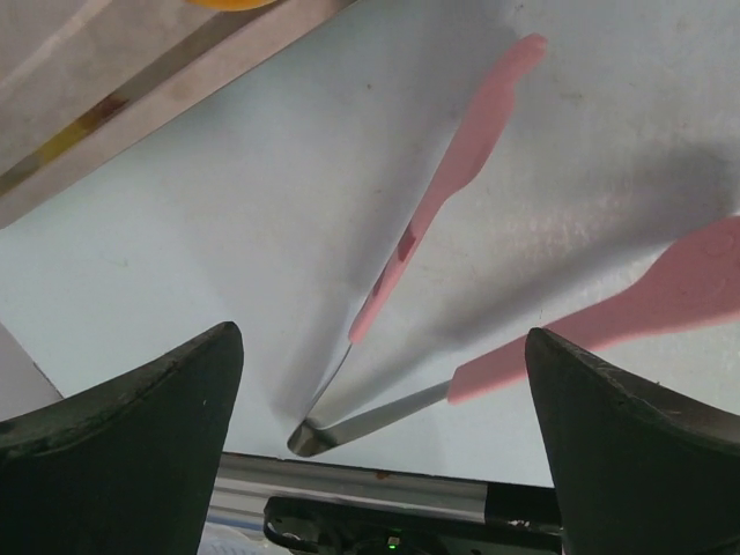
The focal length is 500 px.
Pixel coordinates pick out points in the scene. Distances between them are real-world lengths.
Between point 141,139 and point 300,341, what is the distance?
11.5cm

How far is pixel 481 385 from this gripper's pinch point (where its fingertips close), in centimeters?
6.1

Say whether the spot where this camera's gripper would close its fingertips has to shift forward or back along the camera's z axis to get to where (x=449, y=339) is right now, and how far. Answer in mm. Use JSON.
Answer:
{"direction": "forward", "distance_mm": 69}

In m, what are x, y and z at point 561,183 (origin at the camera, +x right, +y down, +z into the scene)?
(0.063, -0.031, 0.162)

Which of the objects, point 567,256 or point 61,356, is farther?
point 61,356

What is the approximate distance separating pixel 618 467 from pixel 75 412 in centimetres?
9.4

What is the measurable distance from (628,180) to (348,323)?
0.426ft

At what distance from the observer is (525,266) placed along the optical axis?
185 mm

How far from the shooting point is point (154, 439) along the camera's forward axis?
9.6cm

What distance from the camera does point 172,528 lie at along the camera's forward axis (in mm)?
105

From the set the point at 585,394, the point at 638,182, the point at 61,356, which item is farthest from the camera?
the point at 61,356

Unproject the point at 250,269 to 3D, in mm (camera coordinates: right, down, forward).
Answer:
(-54, -3, 229)

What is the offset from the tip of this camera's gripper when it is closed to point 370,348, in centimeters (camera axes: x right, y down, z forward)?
(-0.2, 1.6, 8.7)

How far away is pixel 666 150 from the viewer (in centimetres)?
14.6

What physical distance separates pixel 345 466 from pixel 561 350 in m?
0.224

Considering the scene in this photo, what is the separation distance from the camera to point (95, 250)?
252 mm

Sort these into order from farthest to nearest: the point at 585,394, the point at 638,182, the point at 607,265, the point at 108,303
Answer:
1. the point at 108,303
2. the point at 607,265
3. the point at 638,182
4. the point at 585,394

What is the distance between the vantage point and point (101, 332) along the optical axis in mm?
296

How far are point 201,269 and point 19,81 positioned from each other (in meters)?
0.103

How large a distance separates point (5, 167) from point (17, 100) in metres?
0.041

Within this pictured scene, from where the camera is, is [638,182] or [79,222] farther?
[79,222]

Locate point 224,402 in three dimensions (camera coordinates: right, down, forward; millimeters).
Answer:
(-40, 35, 138)

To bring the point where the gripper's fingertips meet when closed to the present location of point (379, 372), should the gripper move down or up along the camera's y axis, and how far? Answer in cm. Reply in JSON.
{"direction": "down", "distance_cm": 2.9}

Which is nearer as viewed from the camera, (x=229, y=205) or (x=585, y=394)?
(x=585, y=394)

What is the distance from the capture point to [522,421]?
236mm

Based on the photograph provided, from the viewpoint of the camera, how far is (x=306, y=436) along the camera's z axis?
28.9cm

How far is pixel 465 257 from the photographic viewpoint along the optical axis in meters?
0.190
